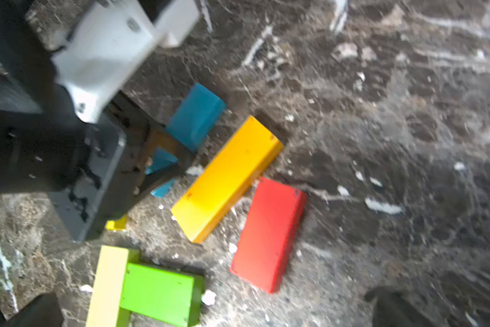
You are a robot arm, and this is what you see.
[request] How far is the yellow block at (253,147) from where the picture was taken (millimetres)?
[reply] 216 millimetres
[request] How far is the green block at (160,293) from where the picture was taken (millimetres)?
[reply] 216 millimetres
[request] How far is the red block at (277,202) from where the picture was taken (millimetres)?
[reply] 197 millimetres
[request] Please say if the yellow block at (253,147) is on the left or right of the tool.
[reply] right
[request] So if I just push forward from here, do I pass within 30 millimetres of the red block at (277,202)? (yes/no)
[reply] no
[request] Is the green block at (160,293) found on the right side of the jaws from the camera's view? (yes/no)
[reply] no
